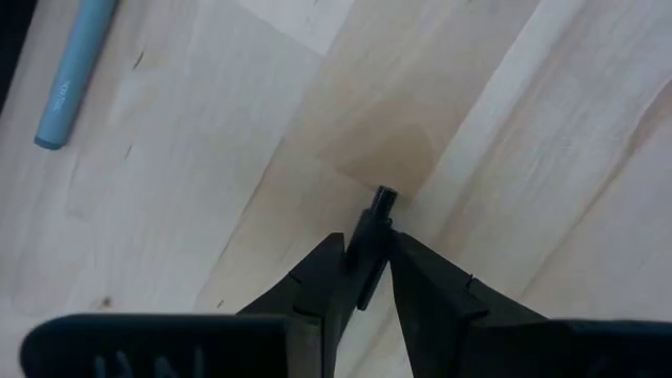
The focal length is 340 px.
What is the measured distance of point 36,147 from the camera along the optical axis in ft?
0.39

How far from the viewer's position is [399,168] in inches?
4.00

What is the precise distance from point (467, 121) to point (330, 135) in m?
0.04

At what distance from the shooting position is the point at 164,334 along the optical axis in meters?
0.04

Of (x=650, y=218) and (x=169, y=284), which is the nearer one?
(x=650, y=218)

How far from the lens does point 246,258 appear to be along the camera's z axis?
11.4 cm

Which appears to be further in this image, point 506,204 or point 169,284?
point 169,284

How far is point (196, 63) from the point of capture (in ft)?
0.34

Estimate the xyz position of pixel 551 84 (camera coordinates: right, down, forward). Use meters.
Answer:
(0.058, -0.029, 0.092)

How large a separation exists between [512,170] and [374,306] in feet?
0.20

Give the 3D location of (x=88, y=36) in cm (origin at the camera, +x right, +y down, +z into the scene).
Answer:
(-7.9, -4.9, 10.6)

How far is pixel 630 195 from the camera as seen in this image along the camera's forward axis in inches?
3.69

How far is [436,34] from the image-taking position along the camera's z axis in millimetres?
94

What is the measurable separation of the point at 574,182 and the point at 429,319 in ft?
0.20

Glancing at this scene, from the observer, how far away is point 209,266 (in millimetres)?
117

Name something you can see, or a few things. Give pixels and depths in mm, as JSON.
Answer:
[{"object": "thin dark pen", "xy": [374, 236], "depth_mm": 103}]

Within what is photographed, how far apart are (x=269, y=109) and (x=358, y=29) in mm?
35
